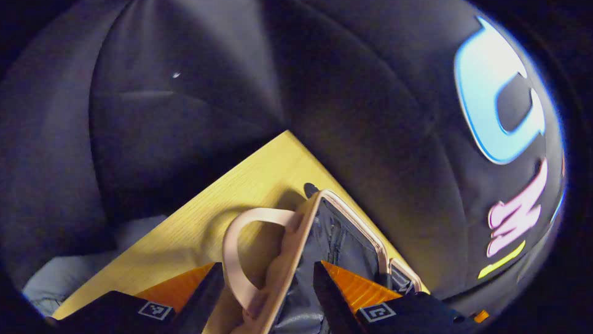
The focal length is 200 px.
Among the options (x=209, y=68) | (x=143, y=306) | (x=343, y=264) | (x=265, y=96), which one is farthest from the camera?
(x=265, y=96)

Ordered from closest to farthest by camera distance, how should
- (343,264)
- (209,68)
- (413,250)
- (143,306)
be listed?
(143,306), (343,264), (209,68), (413,250)

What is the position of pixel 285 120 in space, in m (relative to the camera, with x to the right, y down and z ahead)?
(-0.025, -0.130, 0.477)

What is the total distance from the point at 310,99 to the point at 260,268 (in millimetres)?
356

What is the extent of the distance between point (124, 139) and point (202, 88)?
21.7cm

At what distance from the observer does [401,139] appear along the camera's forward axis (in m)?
0.34

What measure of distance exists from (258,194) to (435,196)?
1.271 ft

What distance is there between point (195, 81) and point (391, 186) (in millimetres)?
498

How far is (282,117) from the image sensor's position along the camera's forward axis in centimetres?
47.1

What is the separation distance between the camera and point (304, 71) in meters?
0.34

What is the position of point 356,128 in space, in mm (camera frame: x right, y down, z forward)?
(121, -88, 378)

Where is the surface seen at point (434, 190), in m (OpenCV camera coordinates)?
(0.311, 0.054, 0.357)

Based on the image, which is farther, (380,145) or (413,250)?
(413,250)

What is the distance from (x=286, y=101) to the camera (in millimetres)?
425

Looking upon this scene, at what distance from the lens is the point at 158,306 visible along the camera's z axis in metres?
0.05

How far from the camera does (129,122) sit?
292 millimetres

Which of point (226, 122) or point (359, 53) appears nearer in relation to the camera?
point (359, 53)

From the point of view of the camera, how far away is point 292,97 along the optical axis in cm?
40.6

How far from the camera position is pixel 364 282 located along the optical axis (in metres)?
0.10

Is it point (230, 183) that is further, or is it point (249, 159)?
point (249, 159)

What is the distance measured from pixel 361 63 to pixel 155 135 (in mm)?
452

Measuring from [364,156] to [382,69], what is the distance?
21.5 cm

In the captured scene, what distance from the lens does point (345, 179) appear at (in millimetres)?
495
